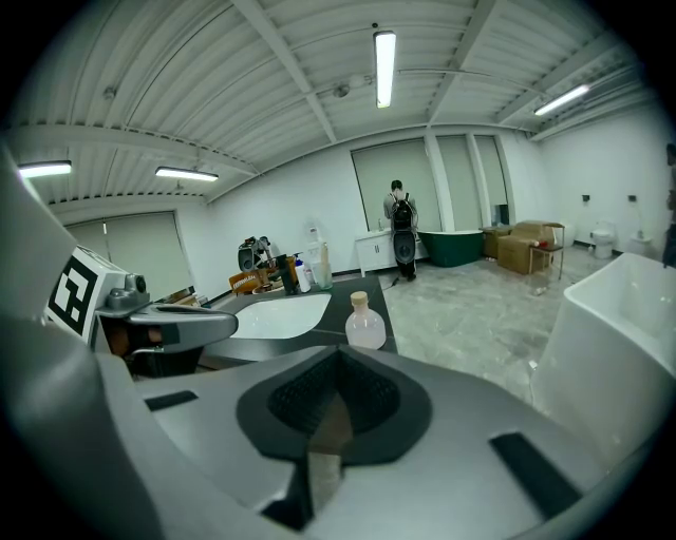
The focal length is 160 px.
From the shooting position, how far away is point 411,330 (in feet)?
4.216

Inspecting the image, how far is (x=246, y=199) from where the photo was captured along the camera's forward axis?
10.751 feet

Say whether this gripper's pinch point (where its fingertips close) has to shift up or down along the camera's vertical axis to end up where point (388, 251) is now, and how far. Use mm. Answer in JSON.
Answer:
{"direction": "up", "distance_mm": 328}

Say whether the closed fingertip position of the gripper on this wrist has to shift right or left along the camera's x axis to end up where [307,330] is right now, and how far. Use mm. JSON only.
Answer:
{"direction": "left", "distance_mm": 80}

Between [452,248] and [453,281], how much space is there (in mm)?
684

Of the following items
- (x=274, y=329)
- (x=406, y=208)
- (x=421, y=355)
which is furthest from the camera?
(x=406, y=208)

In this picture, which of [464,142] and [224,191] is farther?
[224,191]

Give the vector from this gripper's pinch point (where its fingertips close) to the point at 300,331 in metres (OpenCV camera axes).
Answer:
(-0.102, 0.128, 0.320)

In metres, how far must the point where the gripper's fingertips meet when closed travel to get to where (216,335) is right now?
0.104

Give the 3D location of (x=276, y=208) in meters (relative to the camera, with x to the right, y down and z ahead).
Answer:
(-1.368, -1.296, 3.216)

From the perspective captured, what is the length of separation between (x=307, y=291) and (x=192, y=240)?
4.271 m

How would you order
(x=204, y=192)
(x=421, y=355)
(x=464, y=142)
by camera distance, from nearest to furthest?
(x=421, y=355) → (x=464, y=142) → (x=204, y=192)

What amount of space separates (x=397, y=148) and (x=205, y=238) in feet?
16.302

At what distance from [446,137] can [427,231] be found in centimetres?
203.2

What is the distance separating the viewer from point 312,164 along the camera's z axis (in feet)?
9.404

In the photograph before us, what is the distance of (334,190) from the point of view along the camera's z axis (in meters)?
2.951

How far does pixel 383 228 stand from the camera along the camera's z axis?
3.018 m

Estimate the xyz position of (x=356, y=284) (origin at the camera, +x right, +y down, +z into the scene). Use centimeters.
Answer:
(6.9, 6.6, 63.1)

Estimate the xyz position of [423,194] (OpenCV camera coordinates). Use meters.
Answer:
(1.655, -1.448, 2.774)

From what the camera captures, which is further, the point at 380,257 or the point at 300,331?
the point at 380,257

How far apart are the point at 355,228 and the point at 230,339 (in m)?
2.939

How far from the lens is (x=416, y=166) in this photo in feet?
8.668

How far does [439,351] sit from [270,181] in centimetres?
395.4

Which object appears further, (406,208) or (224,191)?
(224,191)

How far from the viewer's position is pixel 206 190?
10.087 feet

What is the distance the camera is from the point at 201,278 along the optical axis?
10.684 feet

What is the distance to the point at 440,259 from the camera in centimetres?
247.1
